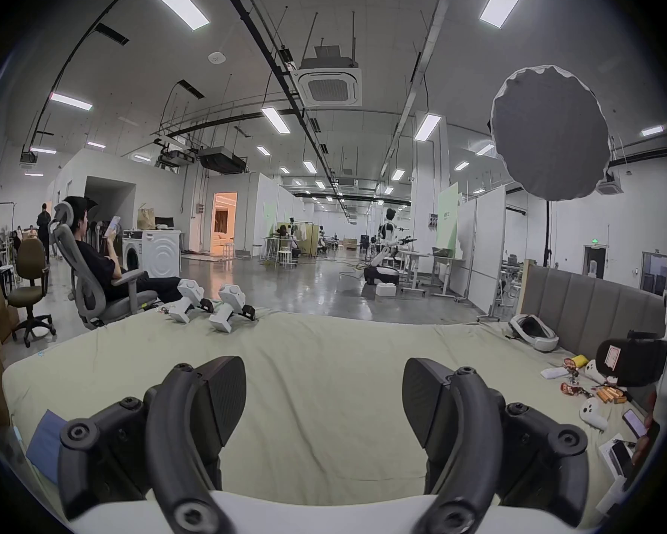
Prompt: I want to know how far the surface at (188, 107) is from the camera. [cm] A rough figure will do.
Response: about 407 cm

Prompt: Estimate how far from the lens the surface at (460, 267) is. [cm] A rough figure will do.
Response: about 359 cm

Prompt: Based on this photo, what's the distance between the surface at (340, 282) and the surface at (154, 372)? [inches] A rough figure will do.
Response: about 154 in

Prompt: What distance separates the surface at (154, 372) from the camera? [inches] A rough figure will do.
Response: about 15 in

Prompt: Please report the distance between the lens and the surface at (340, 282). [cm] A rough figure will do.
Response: about 426 cm

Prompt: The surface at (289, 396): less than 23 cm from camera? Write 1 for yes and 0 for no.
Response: 0

